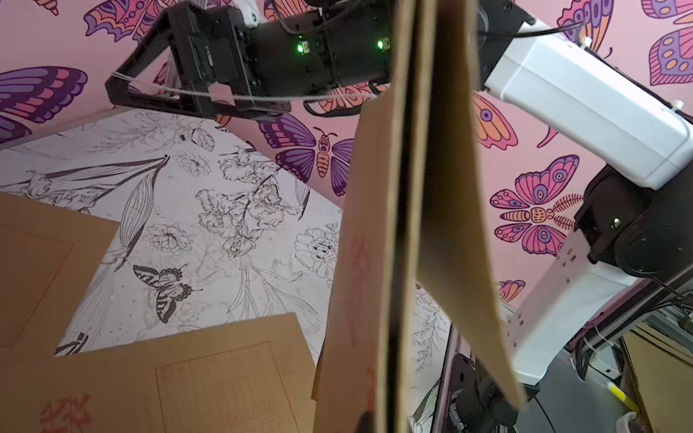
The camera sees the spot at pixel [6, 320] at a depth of 44 cm.
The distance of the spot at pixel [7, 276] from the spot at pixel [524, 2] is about 76 cm.
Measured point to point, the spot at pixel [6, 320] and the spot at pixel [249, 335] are 25 cm apart.
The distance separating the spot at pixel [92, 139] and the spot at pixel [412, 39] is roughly 73 cm.
